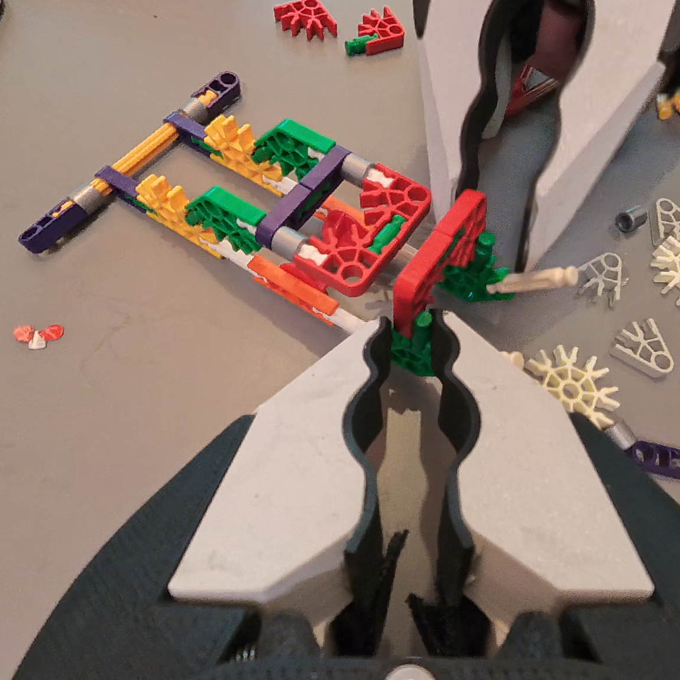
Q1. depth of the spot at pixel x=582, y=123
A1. 126 millimetres

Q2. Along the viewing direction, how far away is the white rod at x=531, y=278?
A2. 154 millimetres

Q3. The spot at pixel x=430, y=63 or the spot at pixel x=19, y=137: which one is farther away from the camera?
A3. the spot at pixel x=19, y=137

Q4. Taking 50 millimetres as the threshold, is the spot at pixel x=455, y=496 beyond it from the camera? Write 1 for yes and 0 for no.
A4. 1

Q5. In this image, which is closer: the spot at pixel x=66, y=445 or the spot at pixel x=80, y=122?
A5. the spot at pixel x=66, y=445

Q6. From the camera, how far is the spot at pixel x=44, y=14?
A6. 265 millimetres

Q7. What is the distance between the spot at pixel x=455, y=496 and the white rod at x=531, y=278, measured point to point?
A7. 105 millimetres

